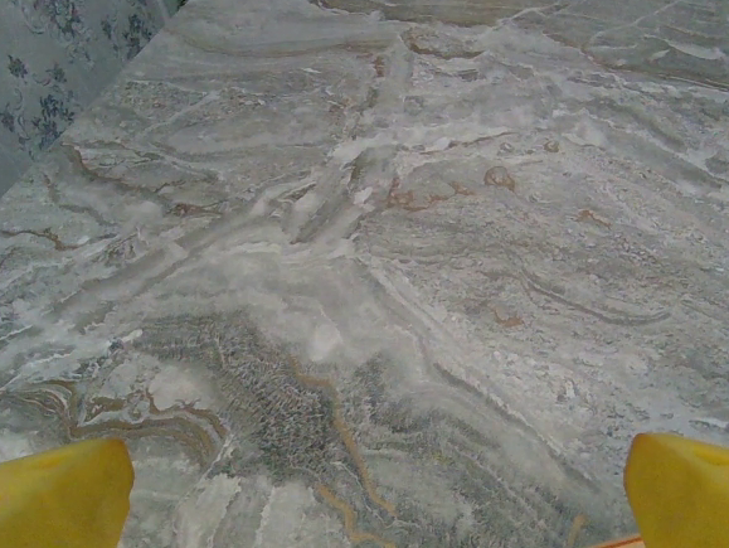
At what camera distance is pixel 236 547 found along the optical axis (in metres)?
0.137

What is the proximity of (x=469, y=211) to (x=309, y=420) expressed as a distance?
0.110 meters

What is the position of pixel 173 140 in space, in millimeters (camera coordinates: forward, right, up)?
(262, -101, 71)

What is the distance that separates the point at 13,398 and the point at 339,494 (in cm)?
12.3

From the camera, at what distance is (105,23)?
0.370m

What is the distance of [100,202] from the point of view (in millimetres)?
236

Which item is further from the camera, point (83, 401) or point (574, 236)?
point (574, 236)

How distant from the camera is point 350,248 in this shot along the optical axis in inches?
8.03

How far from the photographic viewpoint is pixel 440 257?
19.7 cm

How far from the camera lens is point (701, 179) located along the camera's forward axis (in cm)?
21.1

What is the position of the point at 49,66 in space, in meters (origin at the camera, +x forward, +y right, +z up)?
(0.327, -0.209, 0.138)

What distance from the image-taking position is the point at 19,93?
0.307 m

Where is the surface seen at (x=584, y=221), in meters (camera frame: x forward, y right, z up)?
(0.202, 0.091, 0.022)

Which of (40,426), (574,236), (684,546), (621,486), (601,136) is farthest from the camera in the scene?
(601,136)

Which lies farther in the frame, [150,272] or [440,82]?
[440,82]

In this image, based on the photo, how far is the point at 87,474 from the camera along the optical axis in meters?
0.081

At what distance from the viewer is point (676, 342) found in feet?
0.541

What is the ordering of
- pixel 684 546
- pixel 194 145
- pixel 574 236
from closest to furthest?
1. pixel 684 546
2. pixel 574 236
3. pixel 194 145

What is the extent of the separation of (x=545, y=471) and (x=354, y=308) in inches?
3.32

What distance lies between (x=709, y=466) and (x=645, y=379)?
9.3 cm

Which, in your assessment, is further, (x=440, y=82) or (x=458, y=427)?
(x=440, y=82)

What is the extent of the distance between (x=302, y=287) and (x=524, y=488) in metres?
0.105

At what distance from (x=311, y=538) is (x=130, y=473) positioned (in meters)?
0.063
